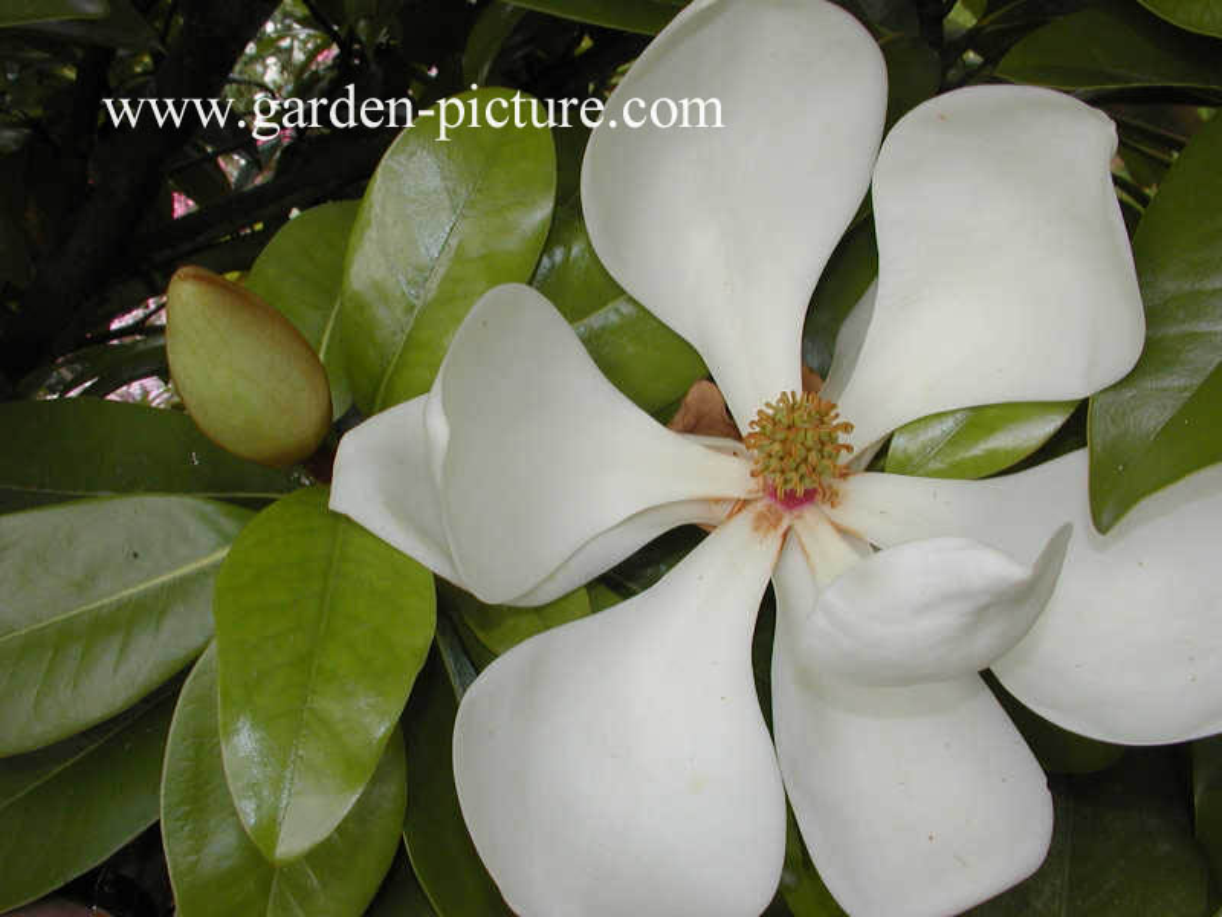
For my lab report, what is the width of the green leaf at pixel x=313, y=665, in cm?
I'd say 4.8 centimetres.

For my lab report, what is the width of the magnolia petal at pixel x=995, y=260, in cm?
I'd say 7.4 centimetres.

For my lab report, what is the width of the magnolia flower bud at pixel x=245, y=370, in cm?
I'd say 3.5 centimetres.

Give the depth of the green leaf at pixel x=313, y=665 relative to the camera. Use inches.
About 16.6 inches.

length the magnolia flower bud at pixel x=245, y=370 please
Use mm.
About 57 millimetres.

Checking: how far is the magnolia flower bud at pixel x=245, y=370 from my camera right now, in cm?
I'd say 43.7 centimetres.

